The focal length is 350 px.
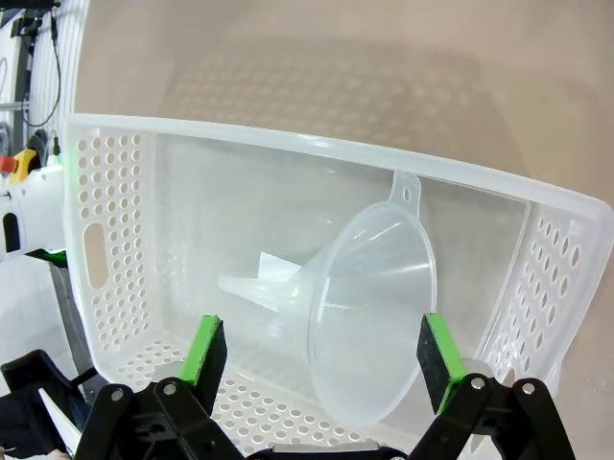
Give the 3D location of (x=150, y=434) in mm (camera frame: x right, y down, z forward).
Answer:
(-48, 61, 85)

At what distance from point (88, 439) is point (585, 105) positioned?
0.242 m

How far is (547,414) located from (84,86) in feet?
1.347

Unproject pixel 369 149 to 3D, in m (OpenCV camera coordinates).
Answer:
(0.021, -0.029, 0.115)

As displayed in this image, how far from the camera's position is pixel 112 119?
164mm

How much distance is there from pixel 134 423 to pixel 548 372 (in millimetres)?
146

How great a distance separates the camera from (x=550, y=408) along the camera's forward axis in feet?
0.237

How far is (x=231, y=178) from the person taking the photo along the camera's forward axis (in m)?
0.230

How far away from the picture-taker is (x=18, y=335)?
1797 millimetres

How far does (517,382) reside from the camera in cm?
8.6

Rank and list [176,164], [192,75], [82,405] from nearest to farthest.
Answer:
[192,75] → [176,164] → [82,405]

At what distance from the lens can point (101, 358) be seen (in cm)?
24.4

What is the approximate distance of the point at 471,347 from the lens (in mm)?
190

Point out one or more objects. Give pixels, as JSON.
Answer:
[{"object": "clear plastic funnel", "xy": [375, 287]}]

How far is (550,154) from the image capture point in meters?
0.146

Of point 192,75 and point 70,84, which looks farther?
point 70,84

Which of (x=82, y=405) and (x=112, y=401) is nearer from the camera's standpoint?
(x=112, y=401)

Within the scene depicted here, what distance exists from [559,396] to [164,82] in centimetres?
36.4
